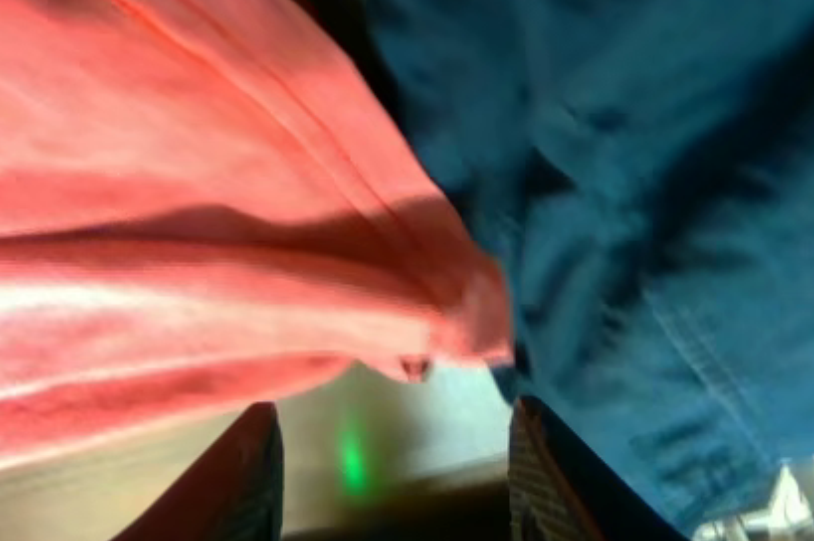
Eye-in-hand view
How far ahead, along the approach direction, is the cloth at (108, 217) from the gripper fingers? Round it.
Something like 6cm.
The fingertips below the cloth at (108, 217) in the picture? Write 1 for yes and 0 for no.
1.
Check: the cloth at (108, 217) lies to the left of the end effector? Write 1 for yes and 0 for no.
1
